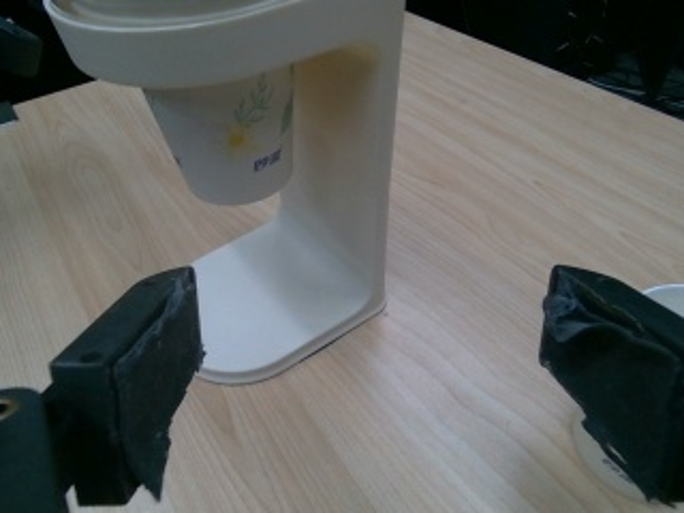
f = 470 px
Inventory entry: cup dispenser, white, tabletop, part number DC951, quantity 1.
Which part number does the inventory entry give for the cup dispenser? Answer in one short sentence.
The part number given is DC951.
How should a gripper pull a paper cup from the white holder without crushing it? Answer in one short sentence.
Grip the cup lightly by its sides and pull it gently straight down.
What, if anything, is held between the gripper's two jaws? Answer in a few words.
Nothing between the jaws
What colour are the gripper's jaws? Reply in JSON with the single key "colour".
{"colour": "black"}
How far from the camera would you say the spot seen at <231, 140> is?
18.0 cm
